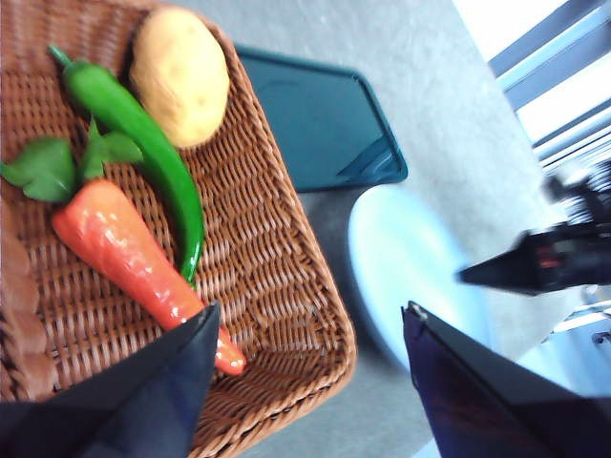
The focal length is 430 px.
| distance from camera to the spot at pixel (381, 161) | 52.2 cm |
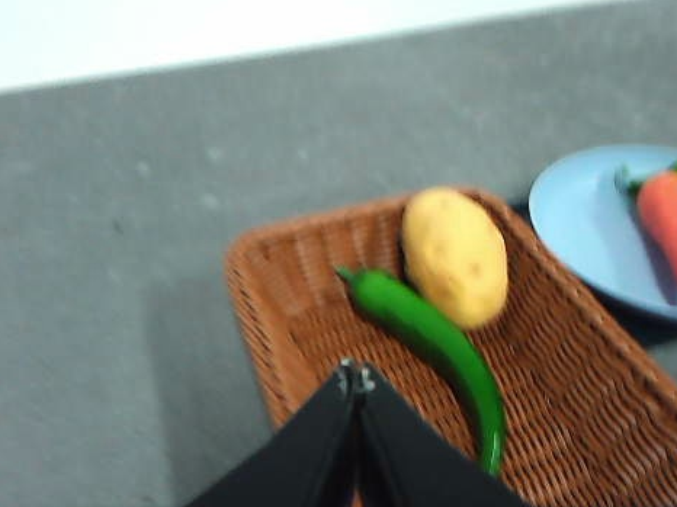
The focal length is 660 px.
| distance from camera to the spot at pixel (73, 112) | 68.5 cm |
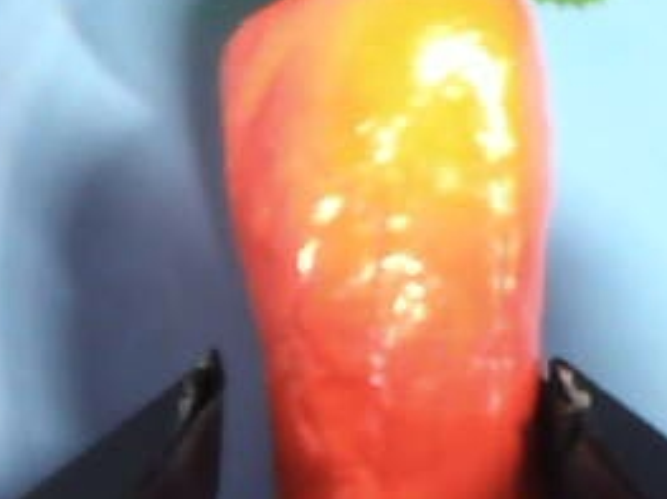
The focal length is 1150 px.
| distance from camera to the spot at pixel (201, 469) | 11.9 cm |
